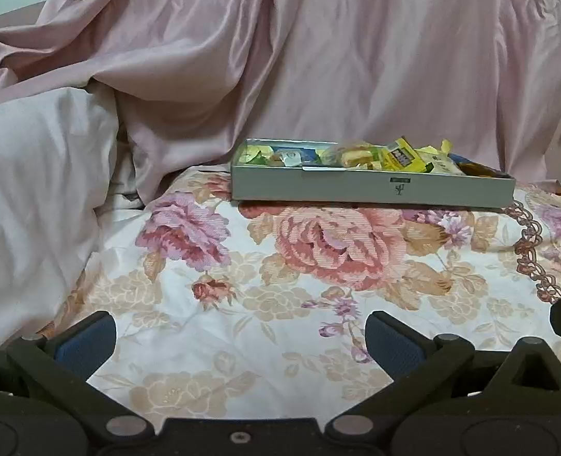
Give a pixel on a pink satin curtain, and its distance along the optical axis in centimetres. (x=339, y=20), 66 cm
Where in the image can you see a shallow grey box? (x=370, y=191)
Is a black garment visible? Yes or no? no
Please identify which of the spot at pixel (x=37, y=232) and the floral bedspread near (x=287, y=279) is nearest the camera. the spot at pixel (x=37, y=232)
